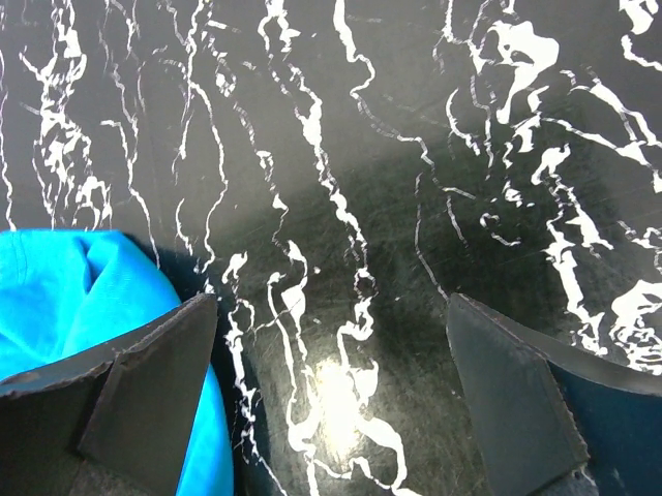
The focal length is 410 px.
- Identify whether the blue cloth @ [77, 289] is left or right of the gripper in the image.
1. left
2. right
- 1
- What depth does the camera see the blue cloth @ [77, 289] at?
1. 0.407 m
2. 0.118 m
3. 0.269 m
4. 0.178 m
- 3
